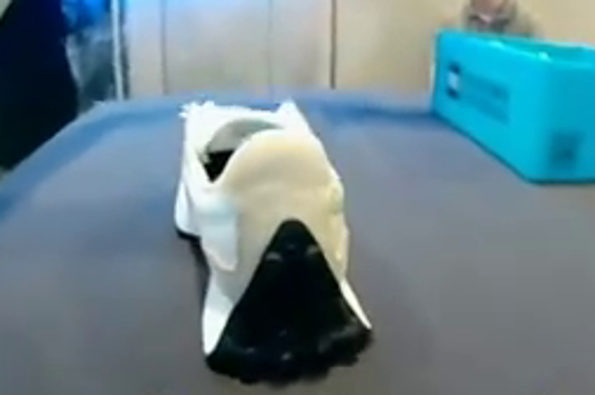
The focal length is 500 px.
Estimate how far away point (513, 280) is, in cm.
34.6
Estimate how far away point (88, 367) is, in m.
0.24
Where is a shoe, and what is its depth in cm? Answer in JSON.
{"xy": [262, 229], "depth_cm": 22.5}
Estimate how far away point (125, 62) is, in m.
1.94
